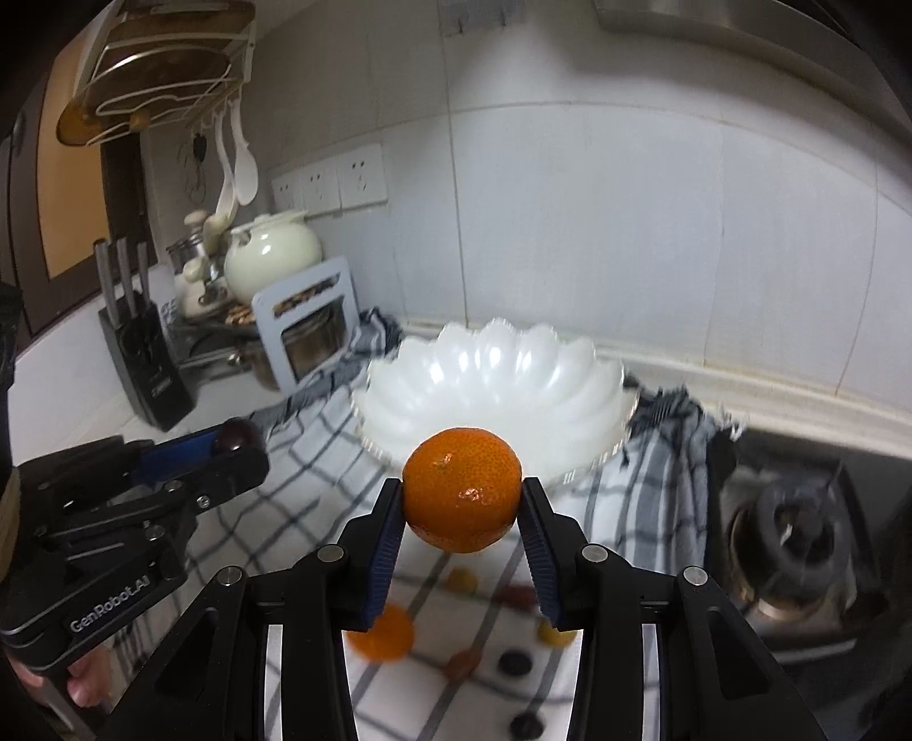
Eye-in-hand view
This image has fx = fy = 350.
Input: i want the dark round fruit near (514, 662) where the orange near (463, 477) is. how far left/right, up/down and forward/back in camera terms?
a) left: 3.4 cm; down: 14.9 cm; back: 6.9 cm
b) right: 3.4 cm; up: 14.9 cm; back: 6.9 cm
c) left: 3.4 cm; up: 14.9 cm; back: 6.9 cm
d) right: 3.4 cm; down: 14.9 cm; back: 6.9 cm
Output: c
Input: Is the orange near (463, 477) too wide to fit in the gripper, which opens to 9 cm?
a) Yes
b) No
Output: b
Input: Vertically in the image, from the dark round fruit near (514, 662) to the checked cloth near (641, 505): up or down?
a) up
b) down
Output: a
Input: The checked cloth near (641, 505) is fixed in place. Closer to the camera or farther from it: which way does the dark round fruit near (514, 662) have to go to reach it?
a) farther
b) closer
Output: a
Input: is the checked cloth near (641, 505) left or right of the orange near (463, 477) in this picture?
a) right
b) left
Output: a
